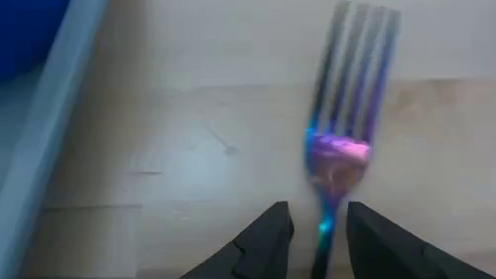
> Assuming x increases rightward, does the tines located at (358, 37) have a larger x-coordinate than the image's centre pixel?
Yes
> Suppose you trimmed away the left half of the picture. Would most of the tines located at (358, 37) remain?
Yes
